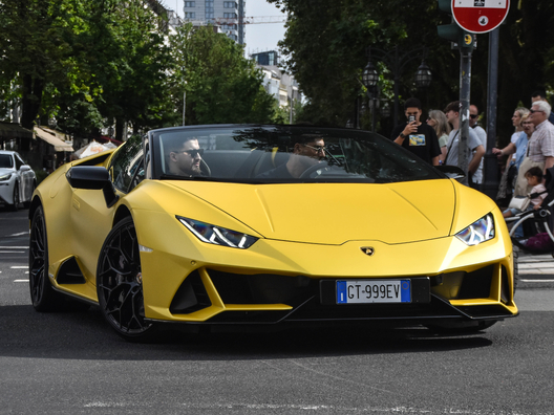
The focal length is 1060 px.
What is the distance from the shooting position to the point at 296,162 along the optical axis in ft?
20.4

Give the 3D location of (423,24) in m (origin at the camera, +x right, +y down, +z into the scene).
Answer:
(4.38, -5.48, 31.58)

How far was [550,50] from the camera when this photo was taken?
121 ft

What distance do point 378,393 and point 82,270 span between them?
2.86 m

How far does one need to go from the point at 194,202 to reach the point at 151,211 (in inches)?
9.6

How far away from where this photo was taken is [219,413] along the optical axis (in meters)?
3.99

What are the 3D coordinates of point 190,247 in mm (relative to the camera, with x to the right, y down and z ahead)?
(-424, 198, 5186)

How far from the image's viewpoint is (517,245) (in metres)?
11.2

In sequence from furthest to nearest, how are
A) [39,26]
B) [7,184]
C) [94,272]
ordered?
1. [39,26]
2. [7,184]
3. [94,272]

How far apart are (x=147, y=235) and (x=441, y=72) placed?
113 ft

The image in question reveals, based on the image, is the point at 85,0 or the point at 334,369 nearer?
the point at 334,369

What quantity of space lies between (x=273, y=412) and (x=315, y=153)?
2616 mm

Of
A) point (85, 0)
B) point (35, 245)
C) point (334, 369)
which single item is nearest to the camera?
point (334, 369)

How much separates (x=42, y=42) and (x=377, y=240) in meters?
30.4

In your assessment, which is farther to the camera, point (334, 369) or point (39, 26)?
point (39, 26)

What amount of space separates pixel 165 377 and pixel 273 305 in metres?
0.71

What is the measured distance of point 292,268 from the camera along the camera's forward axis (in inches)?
199

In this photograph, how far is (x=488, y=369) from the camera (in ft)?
16.0

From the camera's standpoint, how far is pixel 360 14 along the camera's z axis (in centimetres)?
2943

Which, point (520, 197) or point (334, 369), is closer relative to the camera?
point (334, 369)

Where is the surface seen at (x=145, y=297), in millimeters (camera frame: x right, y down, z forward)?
(-672, 458, 5414)

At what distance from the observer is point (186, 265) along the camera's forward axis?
516 cm

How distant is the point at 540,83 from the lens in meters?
30.7
